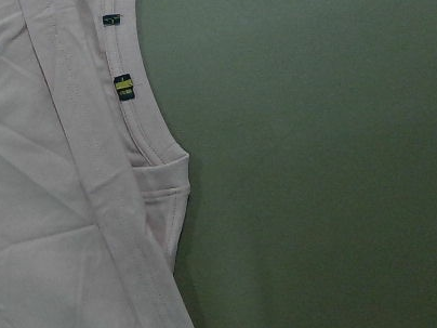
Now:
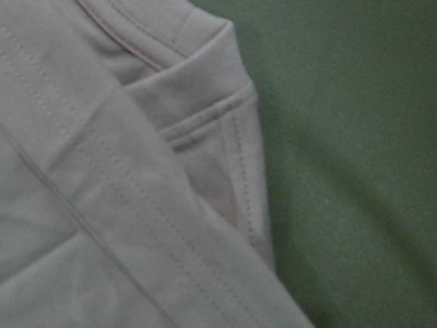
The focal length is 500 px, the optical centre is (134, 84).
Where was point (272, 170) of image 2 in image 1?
[187, 227]
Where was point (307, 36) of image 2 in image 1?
[223, 172]
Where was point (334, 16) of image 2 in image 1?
[239, 167]
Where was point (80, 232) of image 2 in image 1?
[95, 224]
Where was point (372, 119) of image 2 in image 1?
[241, 220]
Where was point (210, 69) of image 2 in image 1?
[172, 173]
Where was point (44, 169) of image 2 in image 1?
[88, 192]
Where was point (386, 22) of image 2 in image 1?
[263, 177]
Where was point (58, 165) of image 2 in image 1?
[94, 192]
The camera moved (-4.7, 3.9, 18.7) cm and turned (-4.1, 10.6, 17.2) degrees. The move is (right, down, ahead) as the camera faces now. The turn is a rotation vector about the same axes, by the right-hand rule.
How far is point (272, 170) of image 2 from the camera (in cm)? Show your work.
Same point in image 1: (187, 227)
Lens distortion: small
Corrected for the turn = (187, 227) rotated by (4.1, -10.6, -17.2) degrees = (129, 181)
Disparity in x = 129 - 272 = -143 px
Pixels from centre = 129 - 134 = -5 px
Depth = (focal length · move right - pixels from centre · move ahead) / disparity = (500 · (-4.7) - (-5) · 18.7) / (-143) = (-2350 - (-93.5)) / (-143) = -2256.5 / (-143) = 15.8 cm
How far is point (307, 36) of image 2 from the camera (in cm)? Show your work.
Same point in image 1: (223, 172)
Lens distortion: small
Corrected for the turn = (223, 172) rotated by (4.1, -10.6, -17.2) degrees = (147, 119)
Disparity in x = 147 - 307 = -160 px
Pixels from centre = 147 - 134 = 13 px
Depth = (focal length · move right - pixels from centre · move ahead) / disparity = (500 · (-4.7) - 13 · 18.7) / (-160) = (-2350 - 243.1) / (-160) = -2593.1 / (-160) = 16.2 cm
